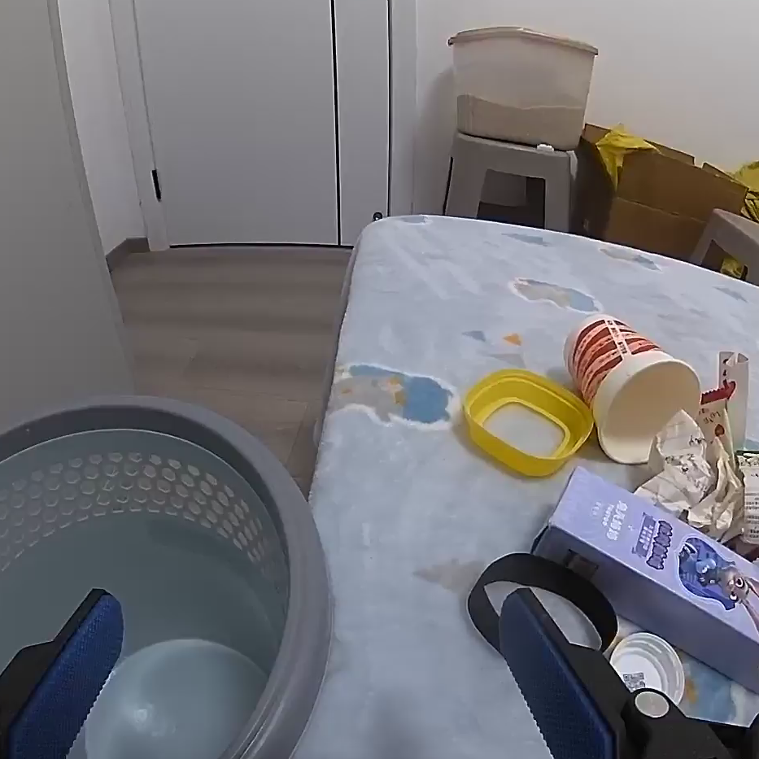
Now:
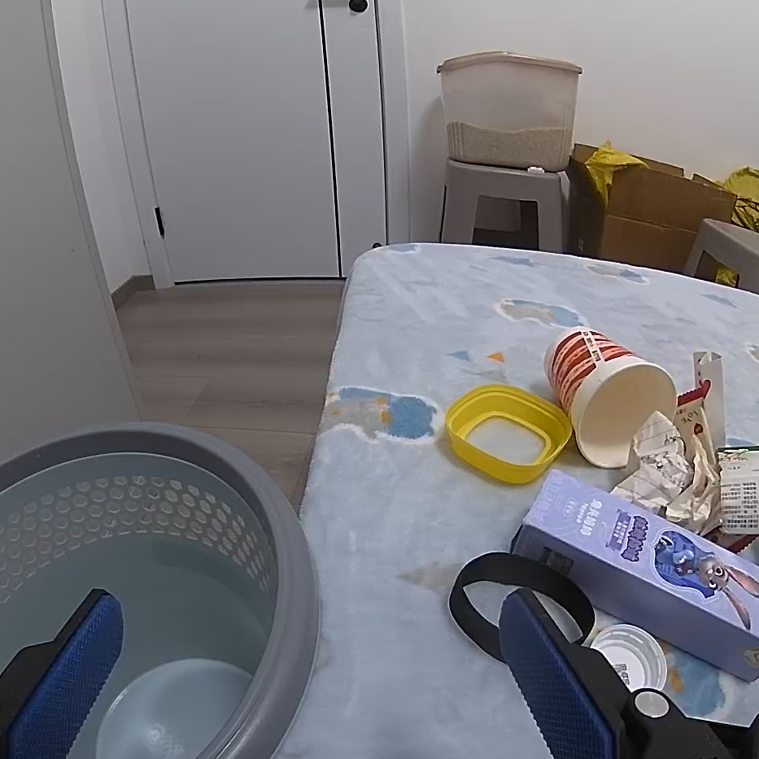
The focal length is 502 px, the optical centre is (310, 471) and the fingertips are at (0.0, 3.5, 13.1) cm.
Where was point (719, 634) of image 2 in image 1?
[737, 647]
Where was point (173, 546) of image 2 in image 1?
[169, 524]
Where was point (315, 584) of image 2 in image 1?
[327, 580]
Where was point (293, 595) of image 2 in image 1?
[306, 592]
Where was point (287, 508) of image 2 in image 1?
[296, 494]
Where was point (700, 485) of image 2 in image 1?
[723, 490]
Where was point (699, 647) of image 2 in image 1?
[715, 659]
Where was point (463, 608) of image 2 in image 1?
[483, 610]
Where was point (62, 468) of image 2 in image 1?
[53, 443]
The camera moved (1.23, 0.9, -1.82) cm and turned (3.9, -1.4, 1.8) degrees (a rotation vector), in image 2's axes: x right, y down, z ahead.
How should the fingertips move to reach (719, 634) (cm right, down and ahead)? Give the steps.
In image 1: (737, 647)
Lens distortion: too large to triangulate
Depth ≈ 15.7 cm
Right of the camera ≈ 18.0 cm
Down from the camera ≈ 7.2 cm
Offset = (right, down, depth) - fingertips = (18.0, 7.2, 15.7) - (0.0, 3.5, 13.1) = (18.0, 3.7, 2.6) cm
Would the fingertips close on that exact spot? no
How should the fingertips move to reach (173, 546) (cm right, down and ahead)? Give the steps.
In image 1: (169, 524)
Lens distortion: small
With the camera's turn undone = (169, 524) rotated by (-3.9, 1.4, -1.8) degrees = (183, 563)
Parallax in y = 563 - 546 = 17 px
Pixels from centre = 563 - 471 = 92 px
Depth = (focal length * move down - pixels from centre * move ahead) / parallax = (502 * 0.9 - 92 * (-1.82)) / 17 = (451.8 - (-167.44)) / 17 = 619.24 / 17 = 36.4 cm
Right of the camera ≈ -10.3 cm
Down from the camera ≈ 5.6 cm
Offset = (right, down, depth) - fingertips = (-10.3, 5.6, 36.4) - (0.0, 3.5, 13.1) = (-10.3, 2.1, 23.3) cm
Would the fingertips close on that exact spot? no
